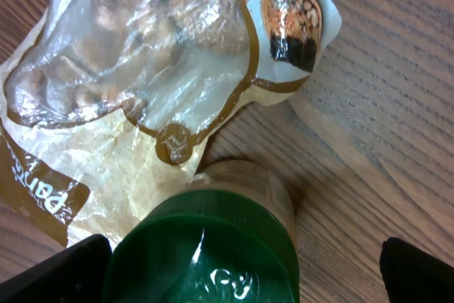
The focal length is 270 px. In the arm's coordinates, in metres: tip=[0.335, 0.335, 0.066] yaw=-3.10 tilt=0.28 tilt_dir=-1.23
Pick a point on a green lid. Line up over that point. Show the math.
Green lid: at (208, 252)
Spot straight below the gripper: (250, 250)
Error right in the picture: about -0.012 m
Error up in the picture: about 0.005 m
Picture right, in the arm's axes = (cos(yaw), sin(yaw)) = (cos(-3.10), sin(-3.10)) = (-0.999, -0.042)
Picture up, in the arm's axes = (-sin(yaw), cos(yaw)) = (0.042, -0.999)
Move = error right * picture right + error up * picture up = -0.012 * (-0.999, -0.042) + 0.005 * (0.042, -0.999) = (0.012, -0.004) m
New position = tip + move = (0.335, 0.335) + (0.012, -0.004) = (0.347, 0.331) m
Length of the move = sqrt(0.012^2 + (-0.004)^2) = 0.013 m
Already lined up (within 0.02 m)? 0.013 < 0.02, so yes
